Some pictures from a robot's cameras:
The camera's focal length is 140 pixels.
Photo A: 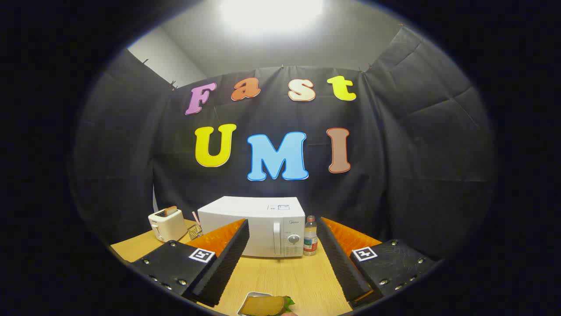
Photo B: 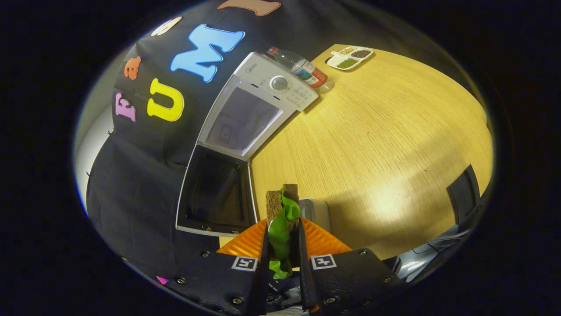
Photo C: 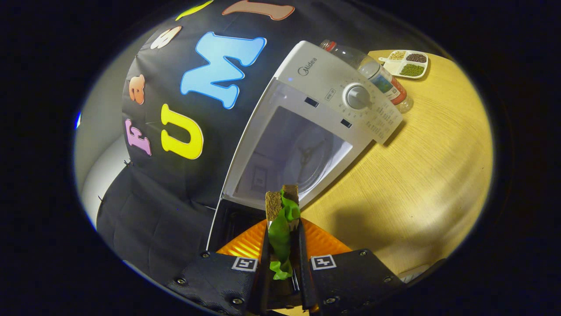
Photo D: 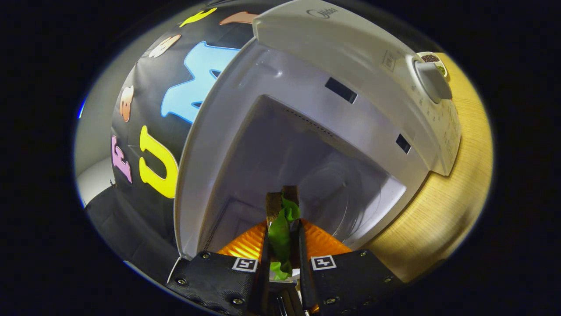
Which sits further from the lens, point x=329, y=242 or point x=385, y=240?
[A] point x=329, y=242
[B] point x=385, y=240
B
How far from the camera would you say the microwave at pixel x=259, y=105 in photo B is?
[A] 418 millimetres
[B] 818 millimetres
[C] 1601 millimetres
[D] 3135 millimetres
A
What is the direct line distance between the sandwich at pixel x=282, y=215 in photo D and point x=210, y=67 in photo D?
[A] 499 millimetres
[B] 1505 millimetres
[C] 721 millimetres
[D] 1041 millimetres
A
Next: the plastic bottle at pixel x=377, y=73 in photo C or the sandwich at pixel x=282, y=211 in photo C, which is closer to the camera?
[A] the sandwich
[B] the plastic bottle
A
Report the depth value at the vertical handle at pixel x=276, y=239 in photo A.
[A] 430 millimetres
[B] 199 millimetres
A
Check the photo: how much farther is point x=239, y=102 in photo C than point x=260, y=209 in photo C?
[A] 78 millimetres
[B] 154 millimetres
B
